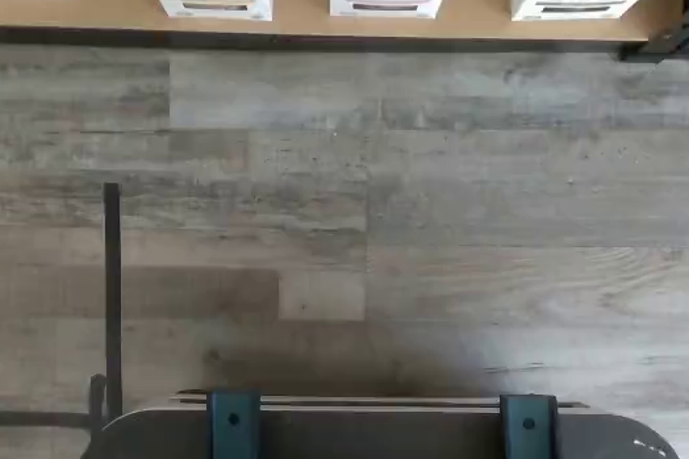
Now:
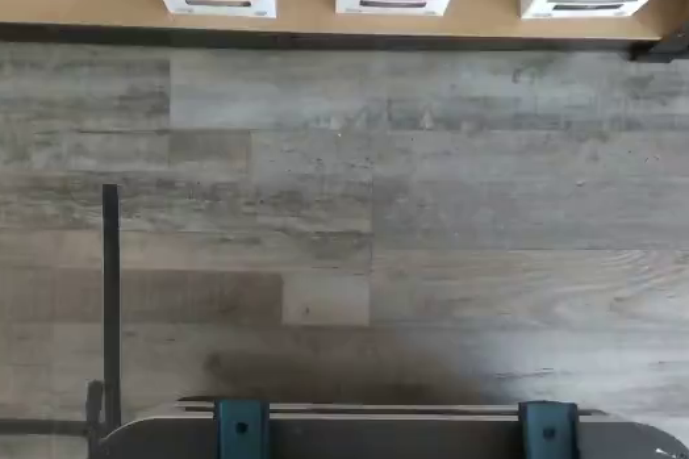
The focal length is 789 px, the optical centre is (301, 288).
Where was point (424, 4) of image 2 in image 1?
[415, 7]
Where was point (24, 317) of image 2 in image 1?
[28, 312]
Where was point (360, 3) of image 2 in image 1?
[354, 6]
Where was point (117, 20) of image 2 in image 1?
[118, 23]
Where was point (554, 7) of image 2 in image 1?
[543, 9]
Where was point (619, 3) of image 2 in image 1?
[606, 5]
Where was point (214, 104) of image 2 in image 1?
[213, 105]
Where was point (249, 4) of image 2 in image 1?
[245, 8]
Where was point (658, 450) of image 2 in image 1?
[636, 441]
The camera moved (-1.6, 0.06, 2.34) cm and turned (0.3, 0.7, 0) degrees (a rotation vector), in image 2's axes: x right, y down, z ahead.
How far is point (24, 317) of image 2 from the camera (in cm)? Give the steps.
Same point in image 1: (28, 312)
Lens distortion: small
With the camera's turn undone = (28, 312) rotated by (-0.3, -0.7, 0) degrees = (17, 316)
Shift in x = 17 − 24 = -7 px, too small to triangulate
Estimated depth ≈ 97.2 cm
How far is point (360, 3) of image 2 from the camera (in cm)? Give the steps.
Same point in image 1: (354, 6)
Lens distortion: small
With the camera's turn undone = (354, 6) rotated by (-0.3, -0.7, 0) degrees = (344, 11)
Shift in x = 344 − 360 = -16 px
Pixels from centre = 344 − 301 = 43 px
Depth = (focal length × move right − pixels from centre × move ahead) ÷ shift = (789 × (-1.6) − 43 × 2.34) ÷ (-16) = (-1262.4 − 100.62) ÷ (-16) = -1363.02 ÷ (-16) = 85.2 cm
